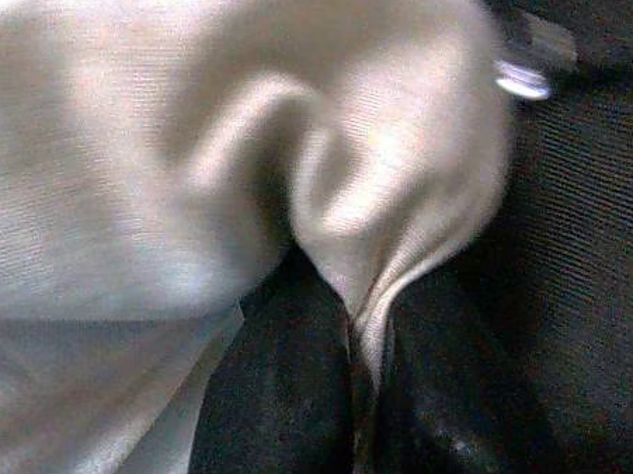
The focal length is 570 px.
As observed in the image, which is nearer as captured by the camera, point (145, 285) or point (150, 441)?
point (145, 285)

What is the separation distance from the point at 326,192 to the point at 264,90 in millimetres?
14

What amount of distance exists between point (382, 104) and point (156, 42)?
0.091 feet

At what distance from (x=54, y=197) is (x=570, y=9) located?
3.21 inches

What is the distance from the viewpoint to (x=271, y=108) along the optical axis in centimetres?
6.6

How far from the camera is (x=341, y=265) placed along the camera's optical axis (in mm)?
72

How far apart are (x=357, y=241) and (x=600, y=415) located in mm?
62

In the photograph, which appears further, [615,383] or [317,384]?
[615,383]

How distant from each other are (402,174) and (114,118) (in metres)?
0.04

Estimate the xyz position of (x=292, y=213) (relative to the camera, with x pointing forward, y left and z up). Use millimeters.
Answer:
(71, 3, 3)

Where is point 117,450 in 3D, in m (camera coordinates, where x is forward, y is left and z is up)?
(0.088, 0.031, -0.033)

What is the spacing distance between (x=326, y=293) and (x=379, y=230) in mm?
10

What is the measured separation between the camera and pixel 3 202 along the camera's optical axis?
0.06m

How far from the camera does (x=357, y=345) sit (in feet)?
0.24

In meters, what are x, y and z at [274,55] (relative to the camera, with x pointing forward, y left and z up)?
(0.066, 0.005, 0.021)

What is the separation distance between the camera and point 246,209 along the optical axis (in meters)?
0.07

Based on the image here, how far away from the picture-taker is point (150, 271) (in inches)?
2.63

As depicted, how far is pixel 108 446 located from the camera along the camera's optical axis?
0.09m

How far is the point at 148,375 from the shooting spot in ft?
0.29

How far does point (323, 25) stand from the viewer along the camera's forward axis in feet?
0.22
